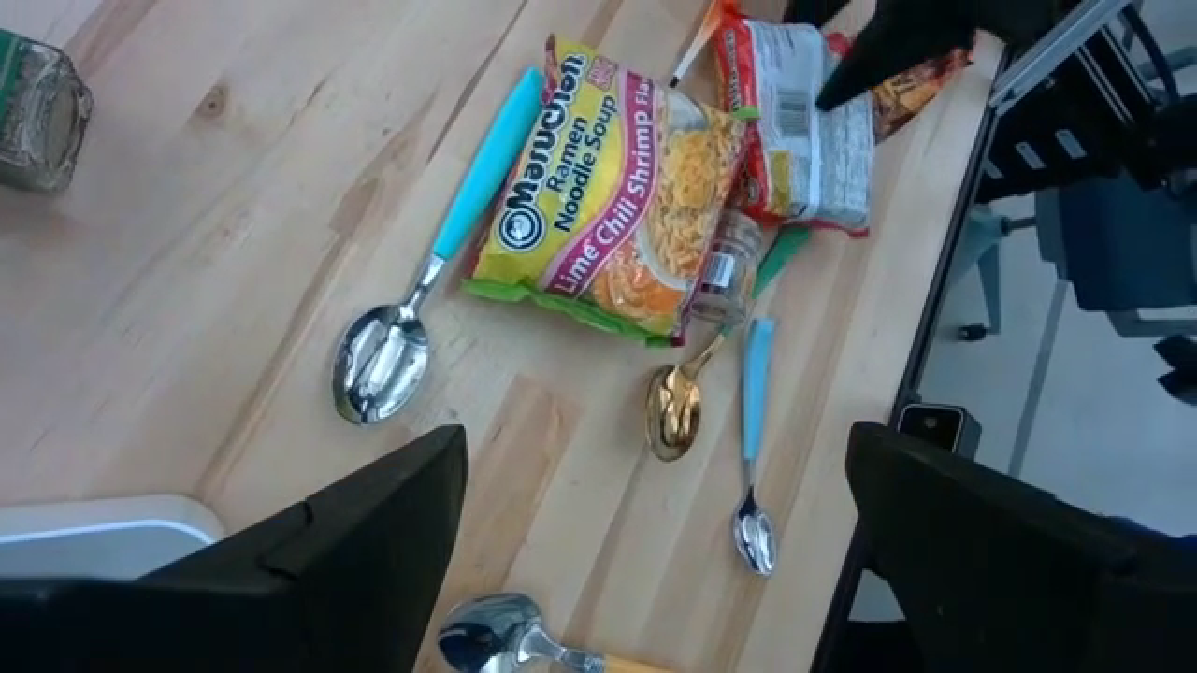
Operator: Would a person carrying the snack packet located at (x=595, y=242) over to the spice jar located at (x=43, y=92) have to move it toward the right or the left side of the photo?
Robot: left
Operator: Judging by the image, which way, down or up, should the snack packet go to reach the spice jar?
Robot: up
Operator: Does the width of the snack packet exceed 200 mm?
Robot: no
